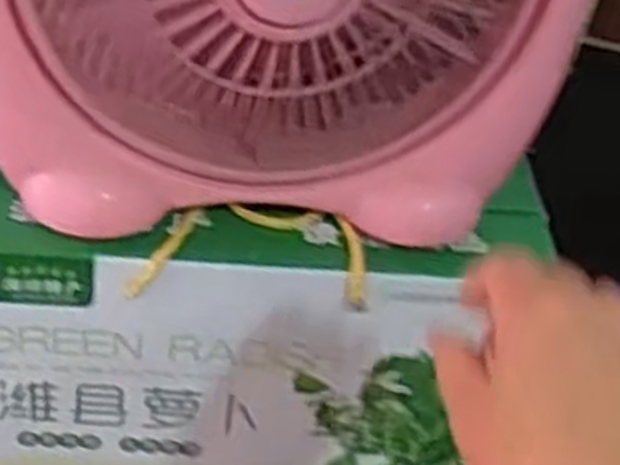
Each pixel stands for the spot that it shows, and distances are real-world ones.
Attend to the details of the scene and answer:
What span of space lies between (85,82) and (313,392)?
231 millimetres

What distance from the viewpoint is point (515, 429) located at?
1.196ft

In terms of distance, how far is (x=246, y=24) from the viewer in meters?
0.53

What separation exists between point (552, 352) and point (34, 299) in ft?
1.09

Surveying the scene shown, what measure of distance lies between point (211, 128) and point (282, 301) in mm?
103

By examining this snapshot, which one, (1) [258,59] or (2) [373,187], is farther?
(2) [373,187]

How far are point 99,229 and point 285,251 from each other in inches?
4.12

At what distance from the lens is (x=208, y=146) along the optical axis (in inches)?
23.92

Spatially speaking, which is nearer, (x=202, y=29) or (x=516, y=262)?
(x=516, y=262)

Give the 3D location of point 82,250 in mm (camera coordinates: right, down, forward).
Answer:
(-125, 10, 599)

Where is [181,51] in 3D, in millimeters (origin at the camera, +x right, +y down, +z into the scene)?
(-63, -89, 542)

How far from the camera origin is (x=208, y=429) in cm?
67.9

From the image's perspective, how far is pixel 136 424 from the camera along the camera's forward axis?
676mm

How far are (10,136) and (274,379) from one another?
0.21 metres

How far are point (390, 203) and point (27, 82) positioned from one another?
0.21 metres

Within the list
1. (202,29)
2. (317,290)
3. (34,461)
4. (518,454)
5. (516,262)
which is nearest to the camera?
(518,454)

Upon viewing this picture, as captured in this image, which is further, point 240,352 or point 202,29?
point 240,352

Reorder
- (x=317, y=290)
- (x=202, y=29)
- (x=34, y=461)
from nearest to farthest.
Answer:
(x=202, y=29)
(x=317, y=290)
(x=34, y=461)

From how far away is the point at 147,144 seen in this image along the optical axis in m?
0.60

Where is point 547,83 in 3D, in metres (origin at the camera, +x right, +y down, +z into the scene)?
(0.127, -0.079, 0.595)

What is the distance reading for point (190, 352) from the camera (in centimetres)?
64.1

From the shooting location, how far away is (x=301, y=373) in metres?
0.65

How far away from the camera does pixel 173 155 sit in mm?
602
